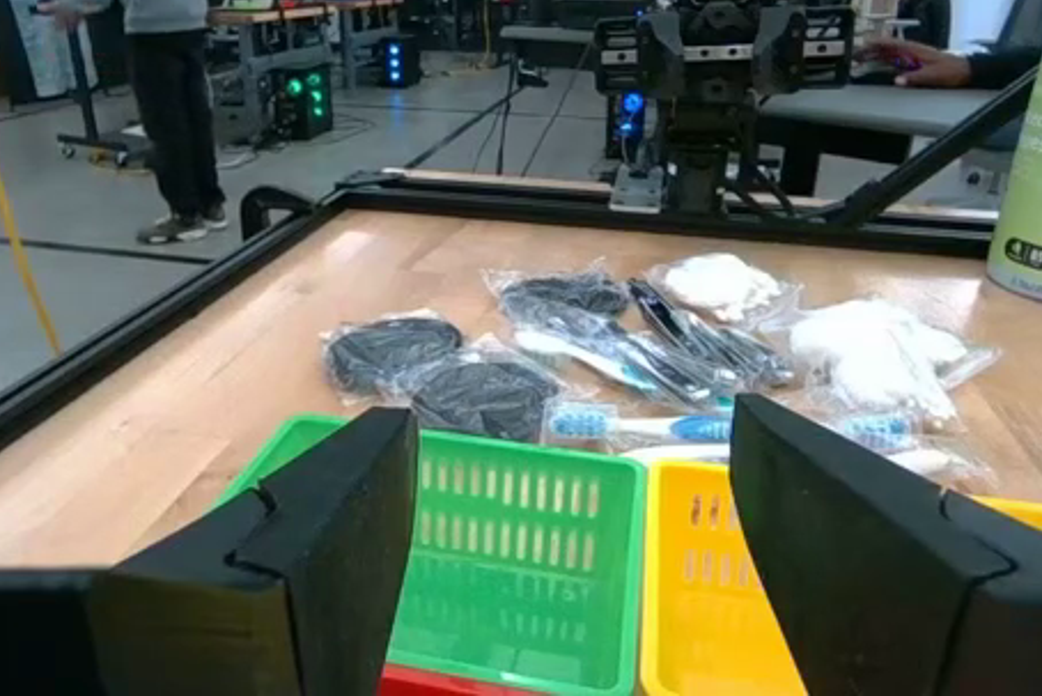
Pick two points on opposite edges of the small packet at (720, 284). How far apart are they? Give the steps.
Actual size ≈ 9.5 cm
Edge pixels: (673, 263), (782, 313)
Size in pixels = √((782 - 673)² + (313 - 263)²) = 120 px
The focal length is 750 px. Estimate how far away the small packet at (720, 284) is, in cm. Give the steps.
Distance = focal length · actual size / size in pixels = 750 · 9.5 / 120 = 59.4 cm
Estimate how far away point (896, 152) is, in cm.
101.8
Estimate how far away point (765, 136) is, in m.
1.104
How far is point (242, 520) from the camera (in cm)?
6.7
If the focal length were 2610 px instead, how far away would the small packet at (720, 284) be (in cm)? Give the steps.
Distance = focal length · actual size / size in pixels = 2610 · 9.5 / 120 = 206.6 cm
